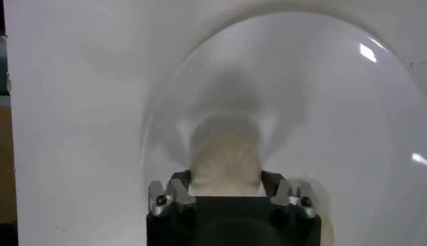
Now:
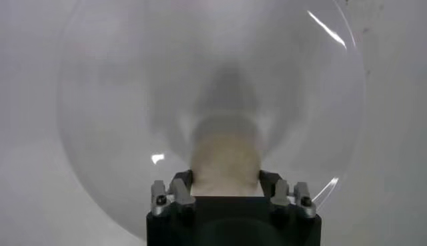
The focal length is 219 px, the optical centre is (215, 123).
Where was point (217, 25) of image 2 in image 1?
[289, 91]
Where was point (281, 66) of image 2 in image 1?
[349, 129]
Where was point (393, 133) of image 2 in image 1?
out of view
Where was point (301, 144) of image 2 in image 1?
[367, 203]
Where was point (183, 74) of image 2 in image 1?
[256, 138]
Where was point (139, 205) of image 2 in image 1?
out of view
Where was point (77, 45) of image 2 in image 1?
[162, 116]
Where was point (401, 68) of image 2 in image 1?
out of view
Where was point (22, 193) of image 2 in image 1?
out of view
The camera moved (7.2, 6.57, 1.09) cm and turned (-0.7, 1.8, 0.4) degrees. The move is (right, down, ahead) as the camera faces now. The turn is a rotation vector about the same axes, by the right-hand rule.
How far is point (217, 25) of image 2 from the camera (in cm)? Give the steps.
Match in image 1: (289, 91)
Lens distortion: small
Without the rotation = (289, 91) rotated by (0.7, -1.8, -0.4) degrees = (281, 88)
Parallax in x = 281 - 217 = 64 px
Pixels from centre = 281 - 215 = 66 px
Depth = (focal length * move right - pixels from centre * move ahead) / parallax = (219 * 7.2 - 66 * 1.09) / 64 = (1576.8 - 71.94) / 64 = 1504.86 / 64 = 23.5 cm
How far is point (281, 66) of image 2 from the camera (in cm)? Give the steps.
Match in image 1: (349, 129)
Lens distortion: small
Without the rotation = (349, 129) rotated by (0.7, -1.8, -0.4) degrees = (340, 125)
Parallax in x = 340 - 281 = 59 px
Pixels from centre = 340 - 215 = 125 px
Depth = (focal length * move right - pixels from centre * move ahead) / parallax = (219 * 7.2 - 125 * 1.09) / 59 = (1576.8 - 136.25) / 59 = 1440.55 / 59 = 24.4 cm
